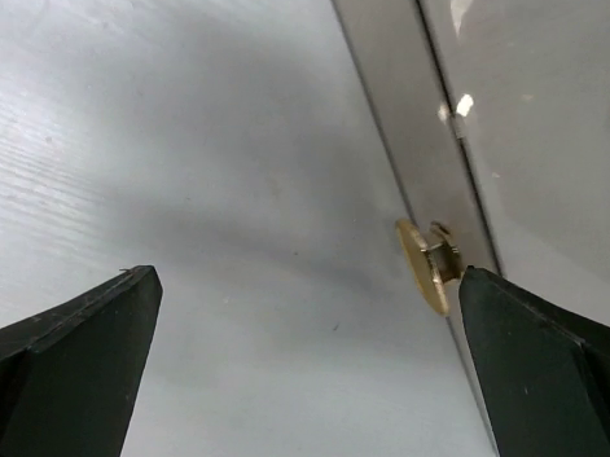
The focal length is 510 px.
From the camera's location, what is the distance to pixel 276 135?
7.83 inches

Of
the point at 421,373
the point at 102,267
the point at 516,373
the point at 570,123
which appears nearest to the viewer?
the point at 516,373

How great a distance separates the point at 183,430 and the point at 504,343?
171mm

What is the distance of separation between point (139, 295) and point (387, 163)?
0.121m

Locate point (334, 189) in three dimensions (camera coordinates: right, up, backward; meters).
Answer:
(0.012, 0.016, -0.213)

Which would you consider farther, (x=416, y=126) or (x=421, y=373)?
(x=421, y=373)

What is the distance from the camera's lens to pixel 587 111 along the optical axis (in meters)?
0.229

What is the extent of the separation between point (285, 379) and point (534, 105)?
6.58 inches

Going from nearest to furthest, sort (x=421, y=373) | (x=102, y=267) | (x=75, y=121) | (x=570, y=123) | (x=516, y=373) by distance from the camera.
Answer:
(x=516, y=373), (x=75, y=121), (x=102, y=267), (x=570, y=123), (x=421, y=373)

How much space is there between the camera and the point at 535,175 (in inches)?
9.23

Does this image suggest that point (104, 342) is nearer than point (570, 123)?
Yes

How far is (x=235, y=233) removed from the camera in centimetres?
20.9

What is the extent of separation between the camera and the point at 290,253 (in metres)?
0.218

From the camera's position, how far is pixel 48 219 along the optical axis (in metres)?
0.189

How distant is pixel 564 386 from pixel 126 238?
0.160 meters

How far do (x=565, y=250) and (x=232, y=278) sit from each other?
6.51 inches

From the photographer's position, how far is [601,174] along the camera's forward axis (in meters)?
0.243

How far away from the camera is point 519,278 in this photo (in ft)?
0.831

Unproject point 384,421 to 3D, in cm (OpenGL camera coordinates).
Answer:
(4.0, -9.8, -26.4)

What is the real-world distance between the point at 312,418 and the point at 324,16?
0.184m

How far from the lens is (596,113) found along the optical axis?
0.756 feet

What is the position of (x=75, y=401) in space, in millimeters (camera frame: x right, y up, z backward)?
(-45, -34, -100)

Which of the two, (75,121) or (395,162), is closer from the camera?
(75,121)
